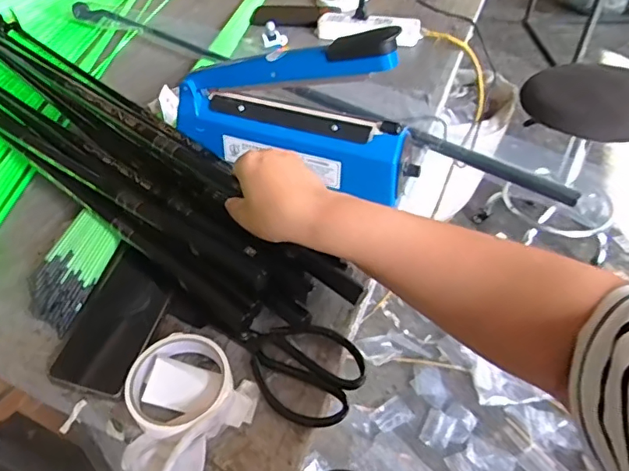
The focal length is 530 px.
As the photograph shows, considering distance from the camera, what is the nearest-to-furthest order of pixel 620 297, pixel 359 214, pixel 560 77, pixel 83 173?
1. pixel 620 297
2. pixel 359 214
3. pixel 83 173
4. pixel 560 77

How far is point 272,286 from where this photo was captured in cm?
46.9

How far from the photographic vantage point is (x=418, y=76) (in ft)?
2.751

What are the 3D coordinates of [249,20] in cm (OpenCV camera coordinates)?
(-12.1, -39.6, 93.9)

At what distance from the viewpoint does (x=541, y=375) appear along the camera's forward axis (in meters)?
0.377

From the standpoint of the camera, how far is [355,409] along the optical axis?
1.239 m

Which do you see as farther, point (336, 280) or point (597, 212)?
point (597, 212)

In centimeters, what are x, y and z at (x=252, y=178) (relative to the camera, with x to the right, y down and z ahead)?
(-5.2, -4.6, 42.0)

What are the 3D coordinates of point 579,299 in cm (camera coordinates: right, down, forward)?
(15.6, 3.7, 35.2)

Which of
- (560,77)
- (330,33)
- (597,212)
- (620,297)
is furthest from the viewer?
(597,212)

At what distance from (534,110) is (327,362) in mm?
929

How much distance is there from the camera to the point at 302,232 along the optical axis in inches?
15.82

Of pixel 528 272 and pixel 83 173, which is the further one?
pixel 83 173

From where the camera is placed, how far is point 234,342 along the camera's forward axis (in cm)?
48.7

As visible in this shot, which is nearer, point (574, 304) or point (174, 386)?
point (574, 304)

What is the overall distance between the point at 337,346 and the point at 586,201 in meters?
1.145

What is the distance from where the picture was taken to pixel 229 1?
1.027m

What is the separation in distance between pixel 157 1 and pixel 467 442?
3.649ft

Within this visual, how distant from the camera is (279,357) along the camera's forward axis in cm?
47.6

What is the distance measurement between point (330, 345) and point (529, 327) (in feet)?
0.585

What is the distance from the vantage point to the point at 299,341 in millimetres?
489

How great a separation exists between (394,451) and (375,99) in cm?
77.1

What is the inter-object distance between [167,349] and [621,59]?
184.6cm
